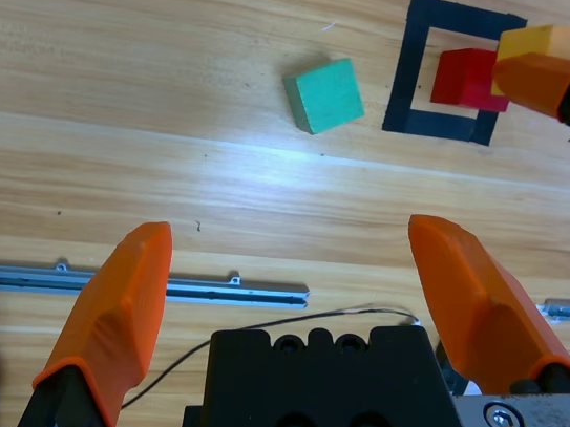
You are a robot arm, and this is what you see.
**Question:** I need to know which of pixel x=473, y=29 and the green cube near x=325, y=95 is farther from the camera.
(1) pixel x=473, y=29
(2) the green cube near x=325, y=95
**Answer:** 1

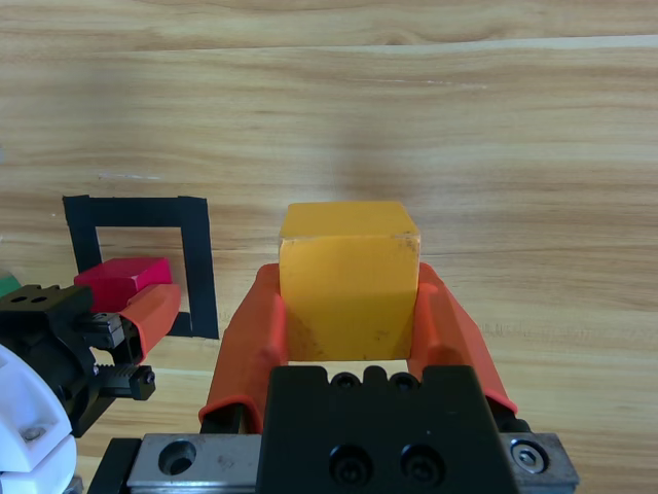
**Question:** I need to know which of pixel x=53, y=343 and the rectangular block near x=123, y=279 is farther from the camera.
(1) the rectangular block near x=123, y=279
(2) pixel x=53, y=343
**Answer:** 1

